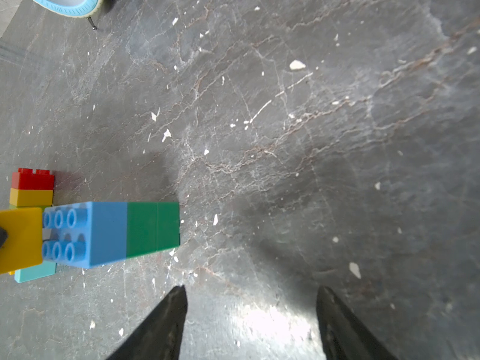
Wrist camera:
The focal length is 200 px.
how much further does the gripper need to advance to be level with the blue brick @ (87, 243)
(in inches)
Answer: ~0.8 inches
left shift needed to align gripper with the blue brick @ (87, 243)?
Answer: yep
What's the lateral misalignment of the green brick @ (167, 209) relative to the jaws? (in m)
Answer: 0.064 meters to the left
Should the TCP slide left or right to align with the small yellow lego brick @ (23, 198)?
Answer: left
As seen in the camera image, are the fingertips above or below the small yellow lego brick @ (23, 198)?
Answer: below
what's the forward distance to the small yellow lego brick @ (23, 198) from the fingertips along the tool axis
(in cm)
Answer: ~14.4 centimeters
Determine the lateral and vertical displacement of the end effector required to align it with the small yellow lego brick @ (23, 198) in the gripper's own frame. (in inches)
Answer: 11.1 inches to the left; 1.5 inches down
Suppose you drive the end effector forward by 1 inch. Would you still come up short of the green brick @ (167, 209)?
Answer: yep
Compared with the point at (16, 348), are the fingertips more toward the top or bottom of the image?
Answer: top
